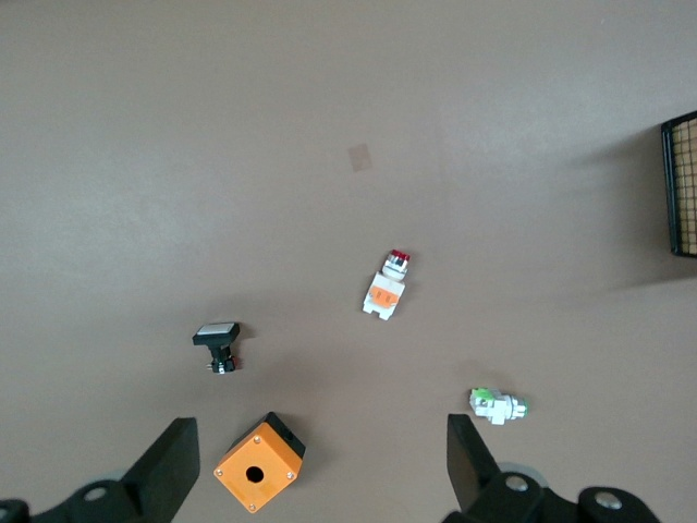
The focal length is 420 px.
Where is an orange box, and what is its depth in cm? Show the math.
Pixel: (258, 462)
Edges: (239, 439), (284, 487)
Apparent size = sqrt((284 - 239)**2 + (487 - 439)**2) = 66 px
Real size ~ 7.8 cm
Depth = focal length * real size / apparent size = 420 * 7.8 / 66 = 49.6 cm
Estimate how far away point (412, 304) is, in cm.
52.5
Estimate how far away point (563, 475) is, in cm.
53.9
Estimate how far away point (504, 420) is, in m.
0.54
